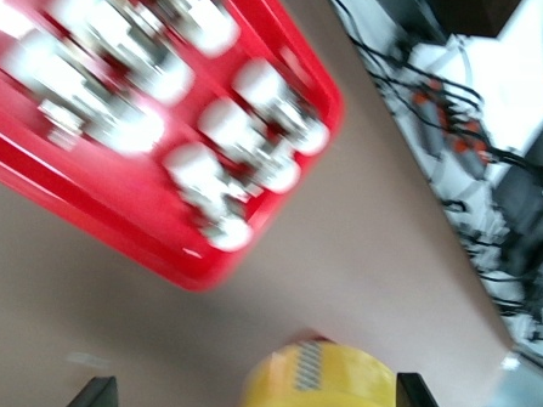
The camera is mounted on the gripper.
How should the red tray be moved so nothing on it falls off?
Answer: Keep it level and move it slowly so the loose white and metal parts don't roll or slide.
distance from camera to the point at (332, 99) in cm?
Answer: Roughly 49.9 centimeters
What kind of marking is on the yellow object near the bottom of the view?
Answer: It has a grey patch with a fine, repeating ridged or striped pattern.
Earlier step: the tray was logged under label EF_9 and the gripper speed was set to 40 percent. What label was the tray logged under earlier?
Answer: EF_9
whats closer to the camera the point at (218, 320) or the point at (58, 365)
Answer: The point at (58, 365)
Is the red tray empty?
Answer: No, it holds several white and metallic parts.
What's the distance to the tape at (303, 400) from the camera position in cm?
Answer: Roughly 25.1 centimeters
